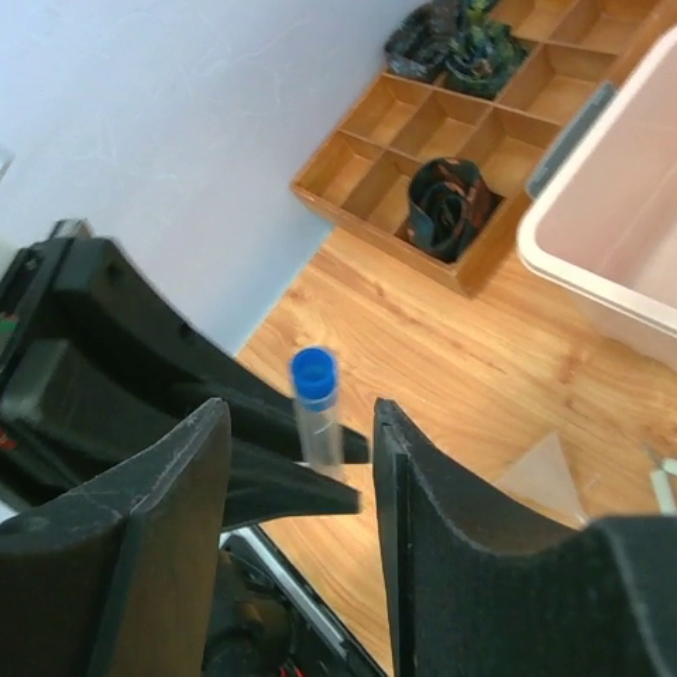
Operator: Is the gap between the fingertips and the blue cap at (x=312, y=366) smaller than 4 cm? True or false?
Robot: true
